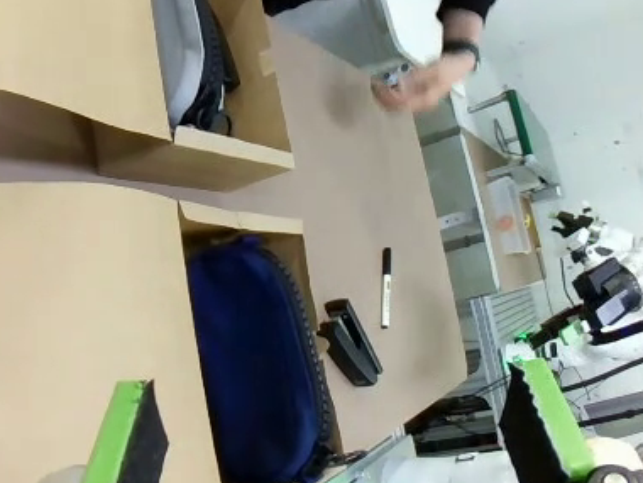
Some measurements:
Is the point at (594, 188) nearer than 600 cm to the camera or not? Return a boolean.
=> true
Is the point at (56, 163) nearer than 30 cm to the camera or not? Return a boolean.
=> false
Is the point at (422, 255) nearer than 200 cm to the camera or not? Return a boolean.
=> true
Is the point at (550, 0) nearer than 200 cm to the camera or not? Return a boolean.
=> false
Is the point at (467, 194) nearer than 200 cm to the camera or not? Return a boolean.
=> false
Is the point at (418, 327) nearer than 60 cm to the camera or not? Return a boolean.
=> false
